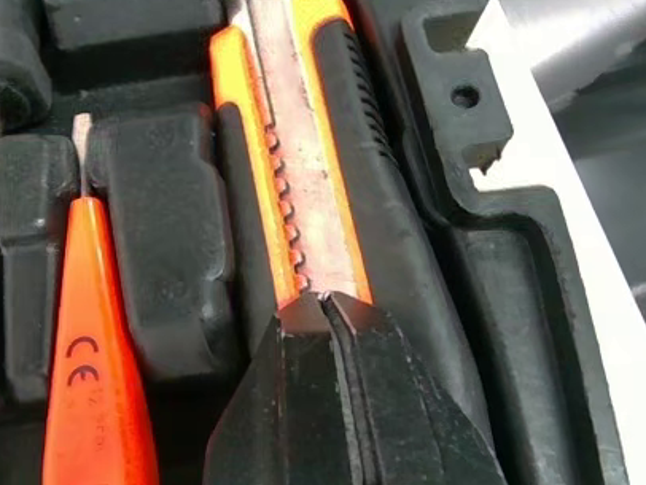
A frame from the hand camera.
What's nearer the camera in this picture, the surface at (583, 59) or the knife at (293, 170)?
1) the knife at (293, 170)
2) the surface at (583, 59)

1

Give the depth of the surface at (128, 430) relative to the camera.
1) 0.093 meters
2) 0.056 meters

1

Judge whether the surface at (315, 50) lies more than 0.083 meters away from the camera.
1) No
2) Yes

2

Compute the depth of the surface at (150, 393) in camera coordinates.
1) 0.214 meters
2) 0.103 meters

2

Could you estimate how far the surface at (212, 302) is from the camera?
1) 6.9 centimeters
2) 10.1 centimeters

2

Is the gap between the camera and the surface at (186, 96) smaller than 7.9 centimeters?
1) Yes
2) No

2

